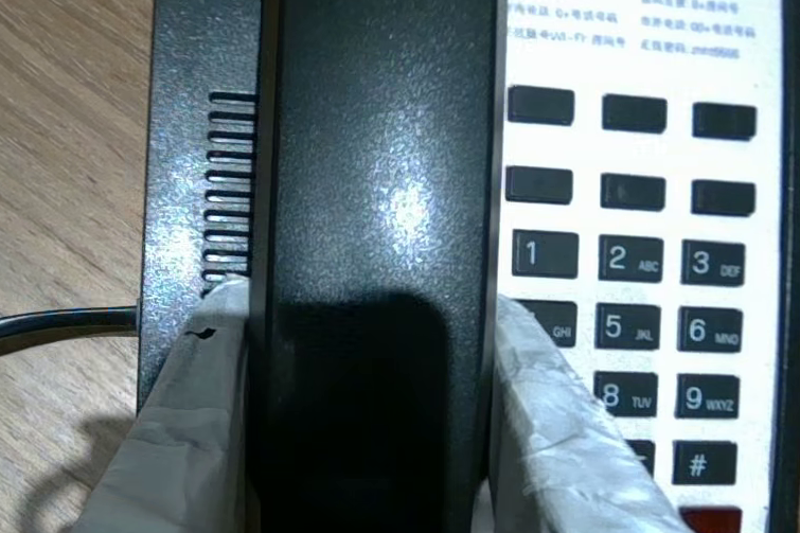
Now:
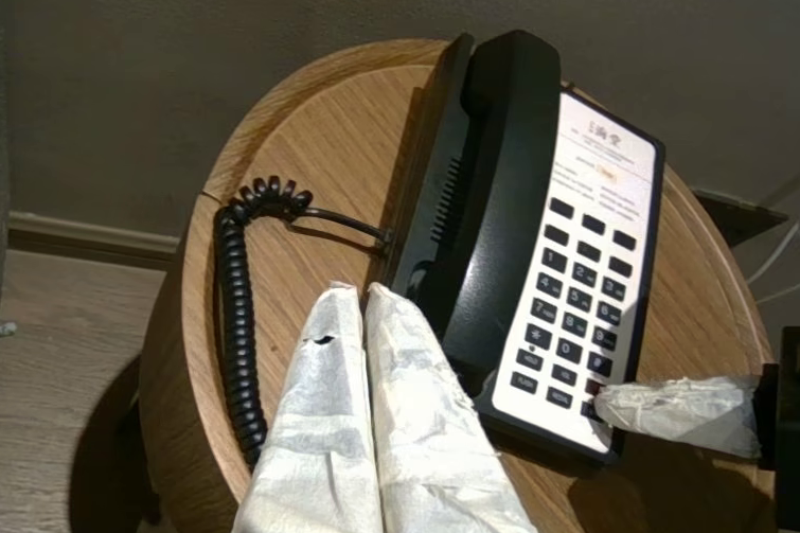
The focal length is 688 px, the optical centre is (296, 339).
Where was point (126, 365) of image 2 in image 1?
hidden
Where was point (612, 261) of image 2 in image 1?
[700, 190]
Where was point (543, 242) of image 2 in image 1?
[510, 218]
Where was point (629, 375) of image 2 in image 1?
[791, 458]
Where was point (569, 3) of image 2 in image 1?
out of view
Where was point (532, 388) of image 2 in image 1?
out of view
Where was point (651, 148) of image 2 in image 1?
out of view
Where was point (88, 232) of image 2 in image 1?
out of view
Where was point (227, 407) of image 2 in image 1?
out of view
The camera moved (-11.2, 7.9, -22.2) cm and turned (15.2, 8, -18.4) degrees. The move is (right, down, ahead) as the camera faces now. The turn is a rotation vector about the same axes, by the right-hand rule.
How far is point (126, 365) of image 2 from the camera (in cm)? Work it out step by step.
In image 1: hidden, so can't triangulate
Depth ≈ 94.9 cm
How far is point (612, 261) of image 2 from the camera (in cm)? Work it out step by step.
In image 1: (700, 190)
Lens distortion: small
Without the rotation = (700, 190) rotated by (-15.2, -8, 18.4) degrees = (577, 487)
Disparity in y = 487 - 261 = 226 px
Pixels from centre = 487 - 339 = 148 px
Depth = (focal length · move down - pixels from centre · move ahead) / disparity = (688 · 7.9 - 148 · (-22.2)) / 226 = (5435.2 - (-3285.6)) / 226 = 8720.8 / 226 = 38.6 cm
